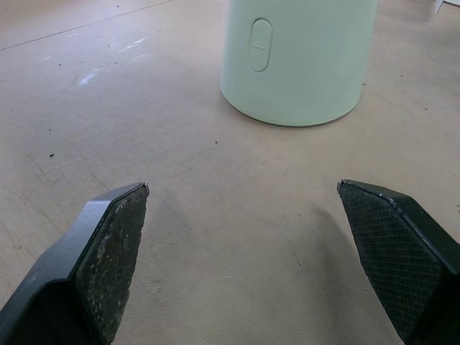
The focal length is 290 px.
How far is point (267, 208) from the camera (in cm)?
11.1
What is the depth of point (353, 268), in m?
0.092
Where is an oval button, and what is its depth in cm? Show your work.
Position in the image: (262, 31)
Endpoints: (257, 71), (264, 20)
Size in pixels = sqrt((264 - 257)^2 + (71 - 20)^2) = 51 px
True size ≈ 2.2 cm
Depth = focal length * true size / size in pixels = 290 * 2.2 / 51 = 12.5 cm
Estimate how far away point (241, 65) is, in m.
0.138
